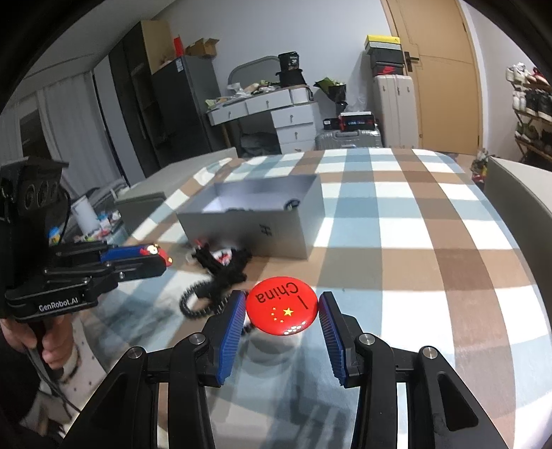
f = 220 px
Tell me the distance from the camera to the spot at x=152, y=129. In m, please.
~2.18 m
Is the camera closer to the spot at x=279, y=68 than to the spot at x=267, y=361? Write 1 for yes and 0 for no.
0
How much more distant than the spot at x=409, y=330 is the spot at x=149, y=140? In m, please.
~2.15 m
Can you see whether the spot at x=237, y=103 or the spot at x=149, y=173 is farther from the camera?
the spot at x=149, y=173
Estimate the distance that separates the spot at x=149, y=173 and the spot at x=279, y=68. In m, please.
~2.11 m
